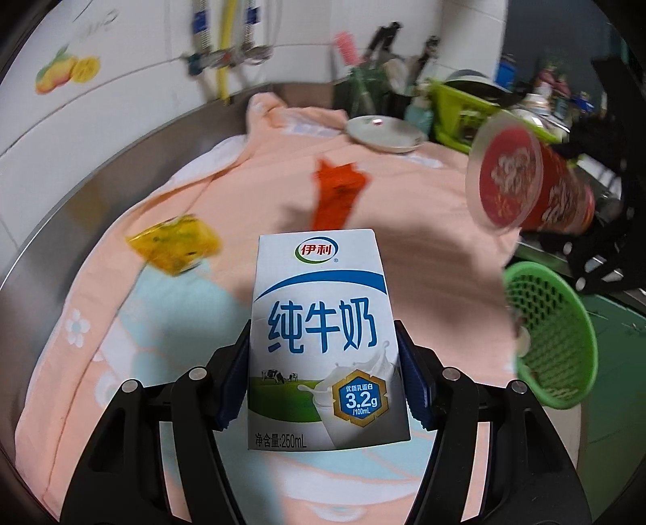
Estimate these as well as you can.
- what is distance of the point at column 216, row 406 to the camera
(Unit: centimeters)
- Approx. 6.4 cm.
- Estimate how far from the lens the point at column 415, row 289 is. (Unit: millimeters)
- Approx. 248 mm.
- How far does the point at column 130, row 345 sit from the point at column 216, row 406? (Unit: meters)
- Approx. 0.203 m.
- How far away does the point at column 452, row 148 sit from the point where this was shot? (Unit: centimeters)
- Approx. 44.7 cm.
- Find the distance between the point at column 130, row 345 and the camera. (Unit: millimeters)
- Approx. 183 mm.
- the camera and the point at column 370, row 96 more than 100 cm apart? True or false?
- False.
